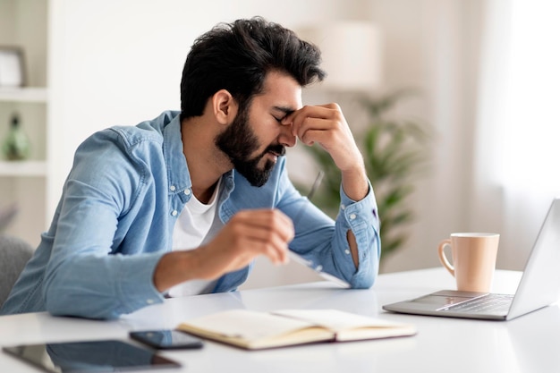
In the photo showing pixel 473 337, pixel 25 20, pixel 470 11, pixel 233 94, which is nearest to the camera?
pixel 473 337

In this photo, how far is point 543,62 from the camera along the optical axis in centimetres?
338

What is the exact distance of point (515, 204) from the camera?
11.5ft

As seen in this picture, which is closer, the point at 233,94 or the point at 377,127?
the point at 233,94

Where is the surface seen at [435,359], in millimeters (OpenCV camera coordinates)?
(200, 222, 1075)

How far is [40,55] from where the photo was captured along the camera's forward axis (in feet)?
10.4

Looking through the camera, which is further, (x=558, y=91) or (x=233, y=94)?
(x=558, y=91)

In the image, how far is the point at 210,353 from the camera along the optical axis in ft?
3.46

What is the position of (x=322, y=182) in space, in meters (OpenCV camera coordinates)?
(0.19, -0.02, 3.77)

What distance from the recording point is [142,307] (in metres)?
1.27

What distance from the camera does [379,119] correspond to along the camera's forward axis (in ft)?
13.4

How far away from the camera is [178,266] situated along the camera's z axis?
1.18 meters

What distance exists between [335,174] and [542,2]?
1.13m

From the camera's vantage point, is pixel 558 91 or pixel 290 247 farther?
pixel 558 91

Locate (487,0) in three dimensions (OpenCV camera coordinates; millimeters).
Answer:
(906, -811, 3641)

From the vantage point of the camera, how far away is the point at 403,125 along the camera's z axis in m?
4.03

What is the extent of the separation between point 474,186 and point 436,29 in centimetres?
75

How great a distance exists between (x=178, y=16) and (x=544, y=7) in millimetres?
1534

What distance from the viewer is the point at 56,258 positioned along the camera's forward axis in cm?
132

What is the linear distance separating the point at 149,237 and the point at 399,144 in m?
2.40

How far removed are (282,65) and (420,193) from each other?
233 cm

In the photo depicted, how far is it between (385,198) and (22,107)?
1.57 m

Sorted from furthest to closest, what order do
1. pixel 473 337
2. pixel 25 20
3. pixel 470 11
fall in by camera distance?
pixel 470 11 > pixel 25 20 > pixel 473 337
